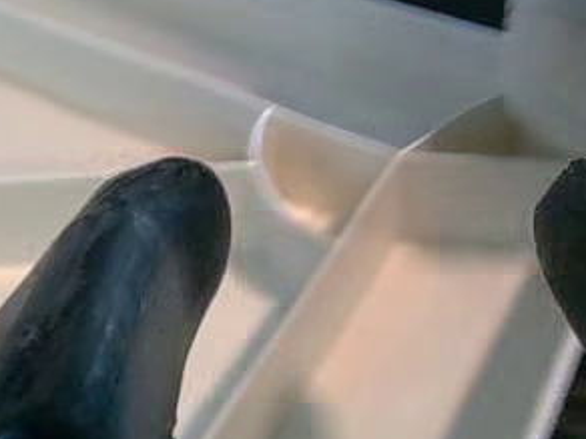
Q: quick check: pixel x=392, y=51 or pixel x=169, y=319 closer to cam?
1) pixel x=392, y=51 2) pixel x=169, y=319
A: 2) pixel x=169, y=319
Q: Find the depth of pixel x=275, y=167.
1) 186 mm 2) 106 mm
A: 1) 186 mm
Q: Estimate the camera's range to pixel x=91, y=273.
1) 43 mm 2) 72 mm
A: 2) 72 mm
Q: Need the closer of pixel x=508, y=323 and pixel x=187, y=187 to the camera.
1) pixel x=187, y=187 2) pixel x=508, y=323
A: 1) pixel x=187, y=187
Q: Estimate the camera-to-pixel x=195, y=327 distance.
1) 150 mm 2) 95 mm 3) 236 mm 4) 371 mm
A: 2) 95 mm
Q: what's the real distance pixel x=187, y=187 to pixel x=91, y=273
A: 23 mm
